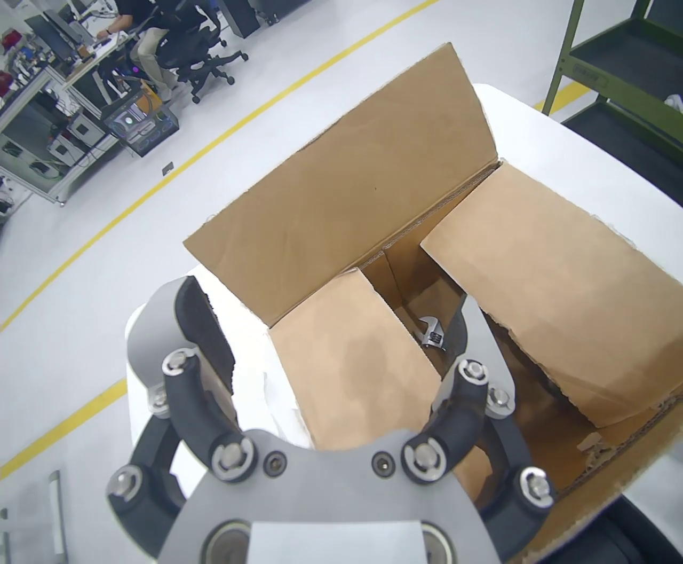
From the metal wrench at <434, 335> to the surface at <231, 89> it is 2.8 metres.
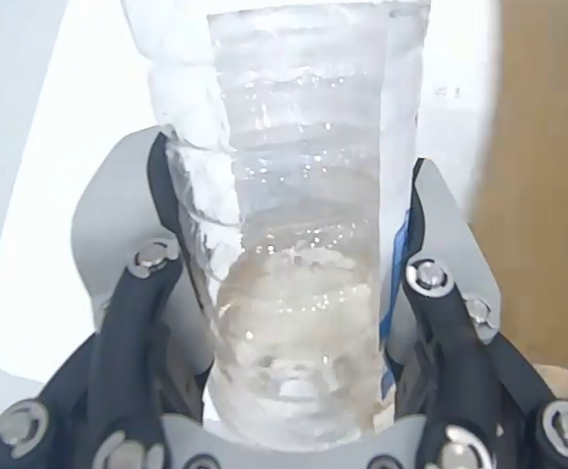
From the surface at <465, 408> to the surface at <481, 156> it is 0.4 metres.
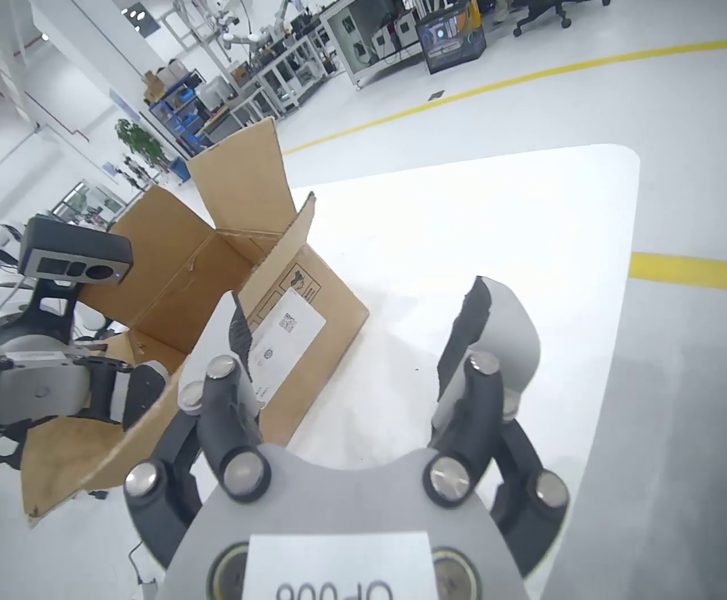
From the surface at <351, 355> to the box at <170, 283> it is 0.4 metres.
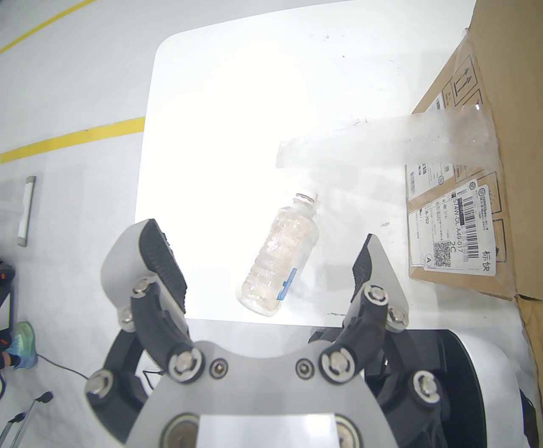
From the bottle at <278, 263> to the surface at <313, 21> it is 0.5 metres.
